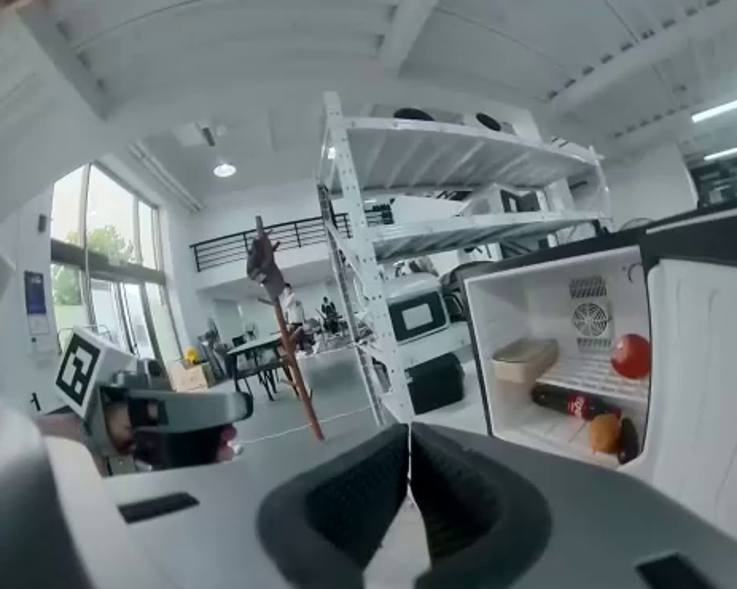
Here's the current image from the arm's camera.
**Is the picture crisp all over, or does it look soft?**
It looks rather soft, with fine details blurred.

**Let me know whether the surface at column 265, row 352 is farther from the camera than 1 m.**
yes

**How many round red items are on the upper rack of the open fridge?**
There is one round red item on the upper rack.

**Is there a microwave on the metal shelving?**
Yes, a white microwave sits on one of the shelves.

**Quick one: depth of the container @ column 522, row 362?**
approximately 0.42 m

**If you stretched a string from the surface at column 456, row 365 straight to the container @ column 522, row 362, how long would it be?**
approximately 0.61 m

